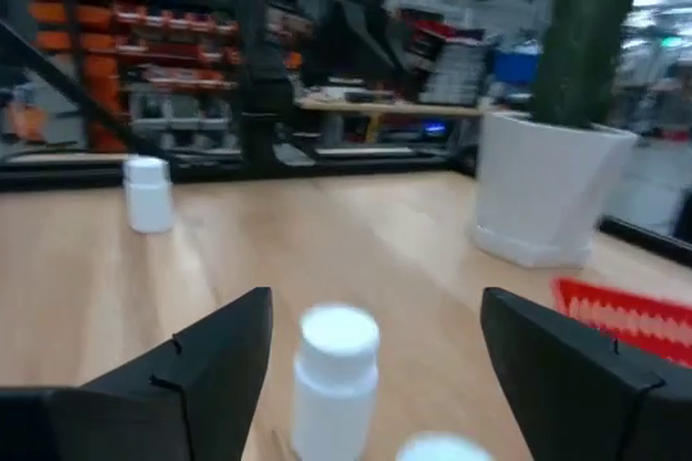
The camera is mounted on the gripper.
1. From the camera's point of view, does the red basket at column 690, row 334 need to move closer or farther to get to the bottle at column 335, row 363?
1. closer 2. farther
1
2. which direction does the red basket at column 690, row 334 have to move sideways to be centered in the pic?
1. left 2. right
1
3. State whether the fingertips appear to the right or left of the bottle in the image.
1. right 2. left
1
